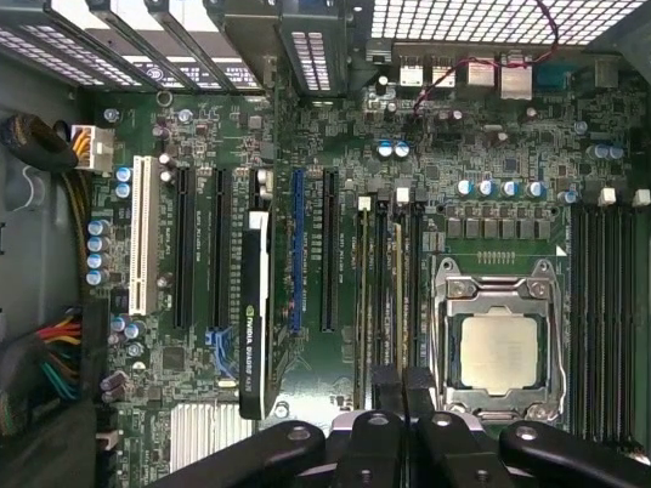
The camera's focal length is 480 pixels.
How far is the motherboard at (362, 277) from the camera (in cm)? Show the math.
True size ≈ 30.9 cm
Edges: (92, 292), (637, 262)
Size in the image = √((637 − 92)² + (292 − 262)²) = 546 px
Depth = focal length × true size / size in the image = 480 × 30.9 / 546 = 27.2 cm
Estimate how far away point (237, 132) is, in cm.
27.5
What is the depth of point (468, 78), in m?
0.254
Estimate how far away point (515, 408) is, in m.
0.270
